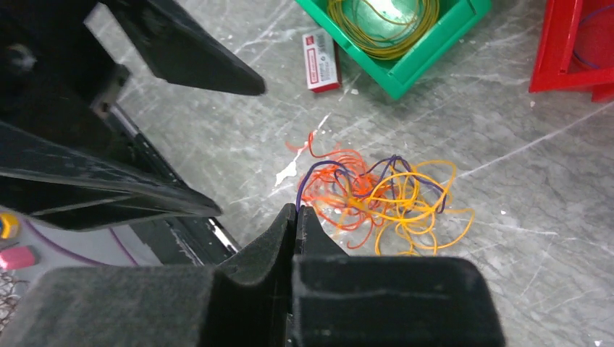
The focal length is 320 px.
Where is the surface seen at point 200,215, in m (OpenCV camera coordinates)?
(-0.054, 0.021, 0.151)

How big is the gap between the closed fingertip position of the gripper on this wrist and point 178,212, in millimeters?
58

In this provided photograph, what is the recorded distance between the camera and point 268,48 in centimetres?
41.7

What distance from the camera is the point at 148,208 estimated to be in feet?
0.498

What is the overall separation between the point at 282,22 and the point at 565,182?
362mm

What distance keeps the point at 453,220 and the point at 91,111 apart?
0.320 metres

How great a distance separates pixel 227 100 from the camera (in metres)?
0.443

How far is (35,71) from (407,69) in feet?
0.919

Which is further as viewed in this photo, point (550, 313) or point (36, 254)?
point (36, 254)

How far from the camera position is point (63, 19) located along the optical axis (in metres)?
0.141

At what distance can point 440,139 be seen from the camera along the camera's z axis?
332mm

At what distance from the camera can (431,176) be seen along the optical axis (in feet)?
1.097

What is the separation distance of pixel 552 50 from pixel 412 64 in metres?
0.114

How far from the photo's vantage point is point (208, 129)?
0.457 m

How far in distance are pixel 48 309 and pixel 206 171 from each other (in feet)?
1.467

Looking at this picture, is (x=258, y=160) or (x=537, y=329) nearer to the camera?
(x=537, y=329)

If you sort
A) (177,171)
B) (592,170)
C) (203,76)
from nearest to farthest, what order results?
(203,76), (592,170), (177,171)

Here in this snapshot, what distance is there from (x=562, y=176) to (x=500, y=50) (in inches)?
5.32

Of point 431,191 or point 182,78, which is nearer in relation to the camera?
point 182,78

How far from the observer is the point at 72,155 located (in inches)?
4.68

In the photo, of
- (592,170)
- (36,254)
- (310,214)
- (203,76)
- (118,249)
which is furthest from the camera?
(36,254)

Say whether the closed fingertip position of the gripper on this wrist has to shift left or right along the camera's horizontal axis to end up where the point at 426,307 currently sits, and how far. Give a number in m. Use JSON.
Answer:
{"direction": "right", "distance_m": 0.017}

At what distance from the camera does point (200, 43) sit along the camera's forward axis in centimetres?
16.4

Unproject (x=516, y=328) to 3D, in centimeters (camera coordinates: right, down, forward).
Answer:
(19.9, 15.3, 30.3)

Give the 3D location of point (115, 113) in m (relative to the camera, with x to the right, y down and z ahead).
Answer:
(-0.339, -0.100, 0.535)

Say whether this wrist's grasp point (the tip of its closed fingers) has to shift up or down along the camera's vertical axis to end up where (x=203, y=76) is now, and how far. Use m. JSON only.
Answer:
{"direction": "up", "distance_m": 0.075}

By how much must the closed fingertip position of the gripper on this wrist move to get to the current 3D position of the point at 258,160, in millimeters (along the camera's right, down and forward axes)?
(-68, -34, 273)
